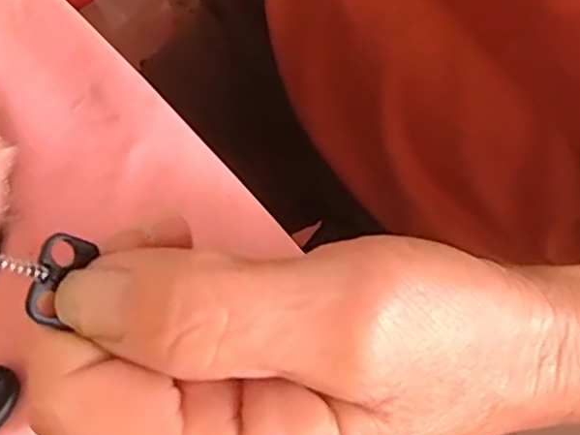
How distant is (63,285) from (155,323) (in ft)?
0.077

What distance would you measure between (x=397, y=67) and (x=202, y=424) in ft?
0.691

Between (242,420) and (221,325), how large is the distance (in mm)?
19

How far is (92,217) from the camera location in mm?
196

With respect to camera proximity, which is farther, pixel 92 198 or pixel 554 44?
pixel 554 44

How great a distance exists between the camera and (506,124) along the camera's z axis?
0.268 m

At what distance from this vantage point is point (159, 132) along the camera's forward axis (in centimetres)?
20.7

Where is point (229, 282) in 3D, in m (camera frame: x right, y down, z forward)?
(-0.010, 0.011, 0.110)

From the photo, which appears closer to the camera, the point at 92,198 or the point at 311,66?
the point at 92,198

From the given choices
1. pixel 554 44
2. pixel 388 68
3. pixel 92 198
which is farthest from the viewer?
pixel 388 68

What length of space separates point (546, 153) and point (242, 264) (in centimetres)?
19.0

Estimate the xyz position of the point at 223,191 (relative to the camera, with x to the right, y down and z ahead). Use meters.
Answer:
(-0.022, -0.008, 0.204)

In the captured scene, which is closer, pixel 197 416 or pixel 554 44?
pixel 197 416

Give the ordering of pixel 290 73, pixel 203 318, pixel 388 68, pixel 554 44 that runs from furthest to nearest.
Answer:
1. pixel 290 73
2. pixel 388 68
3. pixel 554 44
4. pixel 203 318

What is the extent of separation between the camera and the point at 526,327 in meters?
0.143

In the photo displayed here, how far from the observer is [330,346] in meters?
0.110

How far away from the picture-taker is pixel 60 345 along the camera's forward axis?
0.388 feet

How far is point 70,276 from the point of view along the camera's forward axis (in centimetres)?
12.2

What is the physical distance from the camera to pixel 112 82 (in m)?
0.210

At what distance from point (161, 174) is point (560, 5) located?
13.9cm

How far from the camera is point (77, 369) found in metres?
0.115

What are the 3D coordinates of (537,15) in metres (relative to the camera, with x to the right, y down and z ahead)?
(0.082, -0.067, 0.217)

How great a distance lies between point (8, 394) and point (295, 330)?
11.1cm
